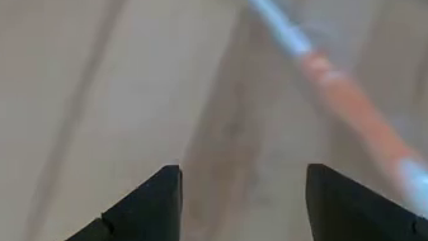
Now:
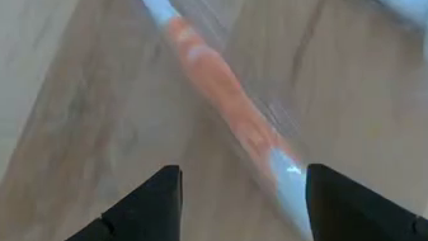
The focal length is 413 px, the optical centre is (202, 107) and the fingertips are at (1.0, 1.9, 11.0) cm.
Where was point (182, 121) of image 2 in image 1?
[318, 136]
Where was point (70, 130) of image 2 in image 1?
[225, 146]
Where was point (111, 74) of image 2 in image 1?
[257, 99]
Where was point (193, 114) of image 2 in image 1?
[329, 130]
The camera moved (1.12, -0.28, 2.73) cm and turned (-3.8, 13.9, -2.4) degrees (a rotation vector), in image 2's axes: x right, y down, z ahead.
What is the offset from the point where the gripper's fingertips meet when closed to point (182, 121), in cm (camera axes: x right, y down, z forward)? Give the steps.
In image 1: (318, 136)
Lens distortion: small
Without the rotation = (318, 136) rotated by (3.8, -13.9, 2.4) degrees = (214, 110)
Shift in x = 214 - 182 = 32 px
Pixels from centre = 214 - 202 = 12 px
Depth = (focal length * move right - pixels from centre * move ahead) / shift = (413 * 1.12 - 12 * 2.73) / 32 = (462.56 - 32.76) / 32 = 429.8 / 32 = 13.4 cm
Right of the camera = (x - centre x) * depth / focal length = (182 - 202) * 13.4 / 413 = -0.6 cm
Down from the camera = (y - centre y) * depth / focal length = (121 - 107) * 13.4 / 413 = 0.5 cm
From the fingertips = (right, down, depth) - fingertips = (-0.6, 0.5, 13.4) - (1.0, 1.9, 11.0) = (-1.6, -1.4, 2.4) cm
Between the fingers? no
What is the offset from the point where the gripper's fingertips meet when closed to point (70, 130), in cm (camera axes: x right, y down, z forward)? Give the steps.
In image 1: (225, 146)
Lens distortion: small
Without the rotation = (225, 146) rotated by (3.8, -13.9, 2.4) degrees = (123, 118)
Shift in x = 123 - 70 = 53 px
Pixels from centre = 123 - 202 = -79 px
Depth = (focal length * move right - pixels from centre * move ahead) / shift = (413 * 1.12 - (-79) * 2.73) / 53 = (462.56 - (-215.67)) / 53 = 678.23 / 53 = 12.8 cm
Right of the camera = (x - centre x) * depth / focal length = (70 - 202) * 12.8 / 413 = -4.1 cm
Down from the camera = (y - centre y) * depth / focal length = (130 - 107) * 12.8 / 413 = 0.7 cm
From the fingertips = (right, down, depth) - fingertips = (-4.1, 0.7, 12.8) - (1.0, 1.9, 11.0) = (-5.1, -1.2, 1.8) cm
Between the fingers? no
